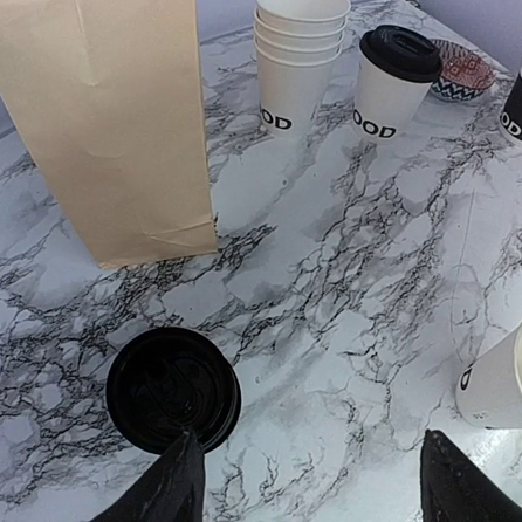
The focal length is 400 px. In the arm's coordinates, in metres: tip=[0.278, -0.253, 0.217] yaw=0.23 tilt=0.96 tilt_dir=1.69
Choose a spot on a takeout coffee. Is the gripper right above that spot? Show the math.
Takeout coffee: at (395, 83)
Going straight down, the gripper lands at: (271, 456)
Gap right in the picture ≈ 0.103 m
Gap up in the picture ≈ 0.316 m
Picture right, in the arm's axes = (cos(yaw), sin(yaw)) = (cos(0.23), sin(0.23)) = (0.974, 0.228)
Picture up, in the arm's axes = (-sin(yaw), cos(yaw)) = (-0.228, 0.974)
Move = gap right * picture right + gap up * picture up = 0.103 * (0.974, 0.228) + 0.316 * (-0.228, 0.974) = (0.028, 0.331) m
New position = tip + move = (0.278, -0.253) + (0.028, 0.331) = (0.306, 0.078) m
Length of the move = sqrt(0.028^2 + 0.331^2) = 0.332 m
Lined up (within 0.02 m)? 0.332 >= 0.02, so no
